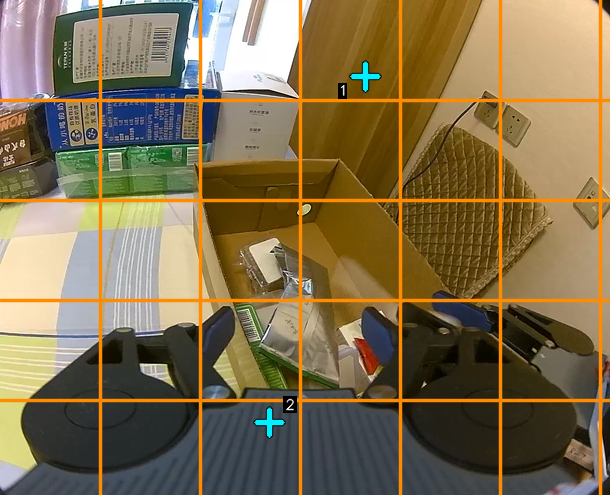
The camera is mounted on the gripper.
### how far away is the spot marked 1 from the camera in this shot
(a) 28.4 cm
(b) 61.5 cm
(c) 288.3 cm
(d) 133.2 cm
(b)

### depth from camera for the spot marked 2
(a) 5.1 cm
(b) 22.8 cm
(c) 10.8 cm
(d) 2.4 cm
(a)

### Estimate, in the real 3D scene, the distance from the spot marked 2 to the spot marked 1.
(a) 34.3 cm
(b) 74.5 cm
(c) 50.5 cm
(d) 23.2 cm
(b)

